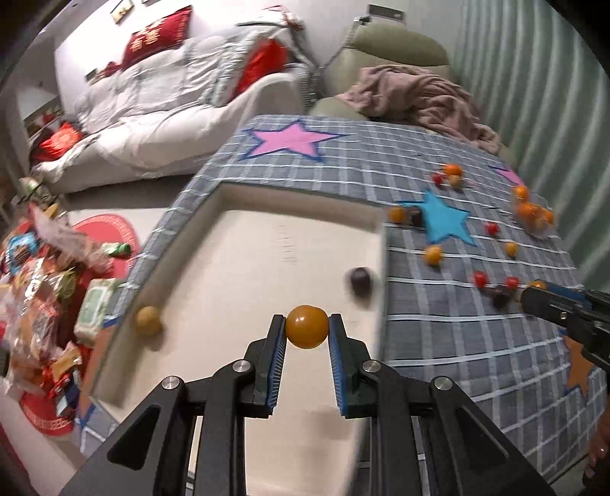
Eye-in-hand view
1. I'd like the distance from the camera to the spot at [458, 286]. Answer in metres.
0.222
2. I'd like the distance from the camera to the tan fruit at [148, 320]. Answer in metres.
0.169
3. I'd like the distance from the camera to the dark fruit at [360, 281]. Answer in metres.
0.201
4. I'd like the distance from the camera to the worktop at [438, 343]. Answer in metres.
0.183
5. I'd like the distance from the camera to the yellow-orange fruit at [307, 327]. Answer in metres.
0.109
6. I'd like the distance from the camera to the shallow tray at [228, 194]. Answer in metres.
0.285
